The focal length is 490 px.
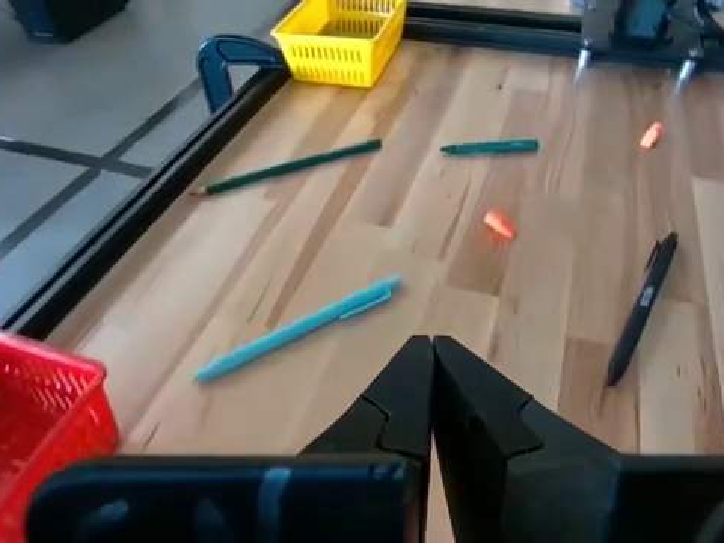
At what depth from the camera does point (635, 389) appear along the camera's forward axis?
0.272 m

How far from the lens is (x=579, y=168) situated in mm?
411

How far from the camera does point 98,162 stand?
1.996 m

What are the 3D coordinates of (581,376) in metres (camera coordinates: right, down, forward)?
(0.130, 0.062, 0.281)

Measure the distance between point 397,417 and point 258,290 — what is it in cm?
28.9

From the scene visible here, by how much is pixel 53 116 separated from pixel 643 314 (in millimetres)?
2606

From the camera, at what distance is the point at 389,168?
16.91 inches

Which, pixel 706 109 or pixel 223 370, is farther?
pixel 706 109

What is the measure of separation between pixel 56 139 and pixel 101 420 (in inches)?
90.10

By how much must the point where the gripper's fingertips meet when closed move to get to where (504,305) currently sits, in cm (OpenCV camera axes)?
(7.8, 0.3, 21.1)

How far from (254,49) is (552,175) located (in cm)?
33.8

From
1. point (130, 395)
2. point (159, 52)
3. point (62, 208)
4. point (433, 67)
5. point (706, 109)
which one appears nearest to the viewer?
point (130, 395)

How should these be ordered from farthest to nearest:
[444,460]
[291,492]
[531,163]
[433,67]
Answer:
[433,67]
[531,163]
[444,460]
[291,492]

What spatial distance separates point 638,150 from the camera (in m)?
0.421

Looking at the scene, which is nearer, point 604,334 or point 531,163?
point 604,334

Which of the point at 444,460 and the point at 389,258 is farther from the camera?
the point at 389,258

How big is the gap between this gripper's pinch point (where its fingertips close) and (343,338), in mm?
208

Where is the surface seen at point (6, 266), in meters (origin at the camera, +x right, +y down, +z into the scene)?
(-1.134, -0.017, 1.626)

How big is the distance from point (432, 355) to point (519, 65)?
0.541 meters

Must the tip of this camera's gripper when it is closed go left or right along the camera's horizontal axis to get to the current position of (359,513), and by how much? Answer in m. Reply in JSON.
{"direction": "left", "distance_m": 0.017}

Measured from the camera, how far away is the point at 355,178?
0.423m

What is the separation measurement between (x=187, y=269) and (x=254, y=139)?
0.548 feet

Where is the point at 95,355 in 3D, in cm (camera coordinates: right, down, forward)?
(-16.8, 5.3, 31.9)

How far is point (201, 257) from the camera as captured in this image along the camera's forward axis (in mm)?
371

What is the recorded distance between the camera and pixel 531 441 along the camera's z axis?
2.36 inches

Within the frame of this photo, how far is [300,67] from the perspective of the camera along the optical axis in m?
0.526

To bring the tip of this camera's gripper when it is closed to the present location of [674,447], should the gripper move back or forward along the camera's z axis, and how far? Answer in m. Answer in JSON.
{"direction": "forward", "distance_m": 0.140}
